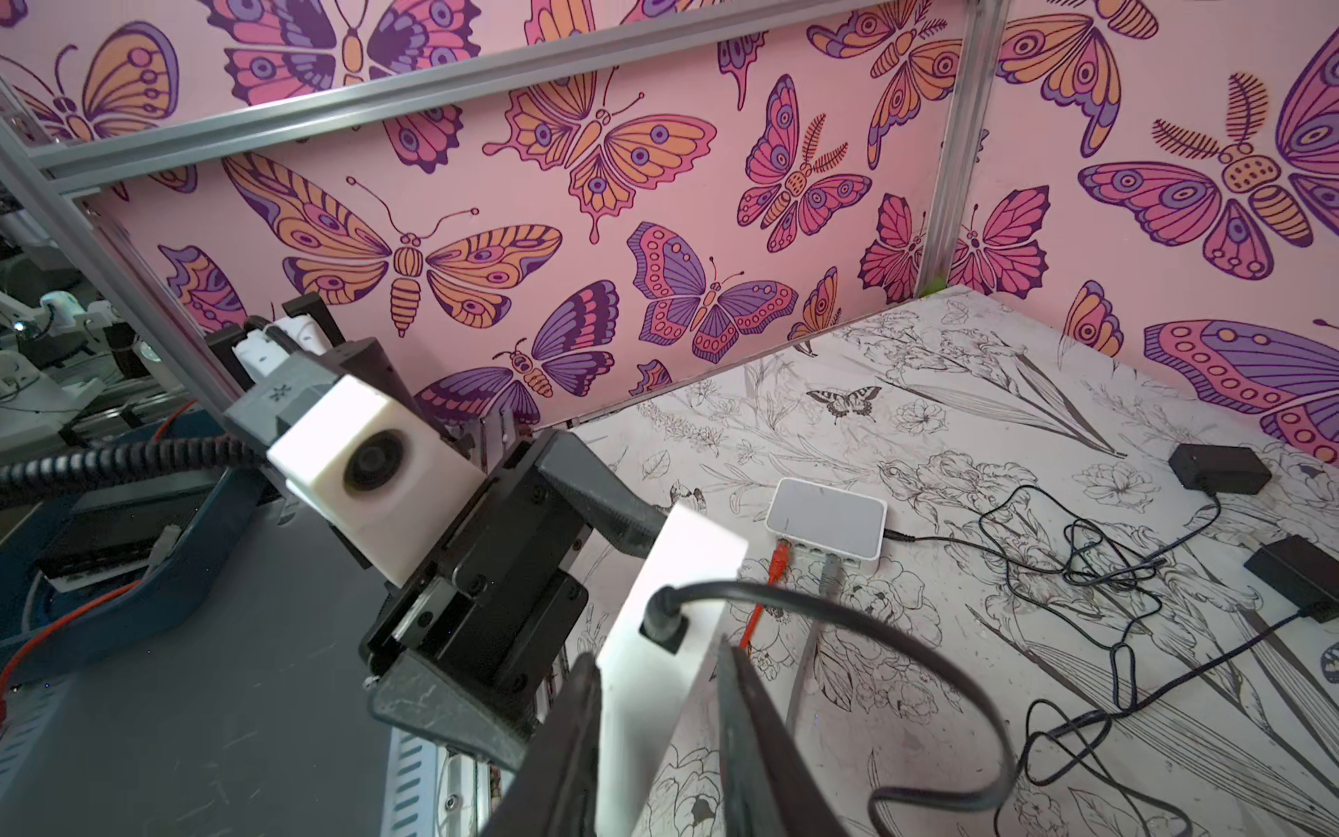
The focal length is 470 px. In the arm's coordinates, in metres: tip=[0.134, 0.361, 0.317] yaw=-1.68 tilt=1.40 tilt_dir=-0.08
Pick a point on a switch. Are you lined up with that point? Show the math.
Switch: pixel (653, 689)
Going straight down, the gripper lands at: (665, 719)
Offset right in the image ≈ -0.003 m
Offset up in the image ≈ 0.006 m
Image right, in the arm's axes = (cos(yaw), sin(yaw)) = (cos(-1.68), sin(-1.68)) = (-0.109, -0.994)
Image up, in the arm's axes = (-sin(yaw), cos(yaw)) = (0.994, -0.109)
Move = offset right * image right + offset up * image up = -0.003 * (-0.109, -0.994) + 0.006 * (0.994, -0.109) = (0.006, 0.002) m
New position = tip + move = (0.134, 0.361) + (0.006, 0.002) = (0.140, 0.363) m
Distance to move = sqrt(0.006^2 + 0.002^2) = 0.006 m
Lined up (within 0.02 m)? 0.006 < 0.02, so yes
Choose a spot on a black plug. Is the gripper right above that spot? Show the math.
Black plug: pixel (663, 616)
Going straight down, the gripper lands at: (665, 719)
Offset right in the image ≈ 0.002 m
Offset up in the image ≈ 0.015 m
Image right, in the arm's axes = (cos(yaw), sin(yaw)) = (cos(-1.68), sin(-1.68)) = (-0.109, -0.994)
Image up, in the arm's axes = (-sin(yaw), cos(yaw)) = (0.994, -0.109)
Move = offset right * image right + offset up * image up = 0.002 * (-0.109, -0.994) + 0.015 * (0.994, -0.109) = (0.015, -0.004) m
New position = tip + move = (0.134, 0.361) + (0.015, -0.004) = (0.149, 0.357) m
Distance to move = sqrt(0.015^2 + (-0.004)^2) = 0.016 m
Lined up (within 0.02 m)? 0.016 < 0.02, so yes
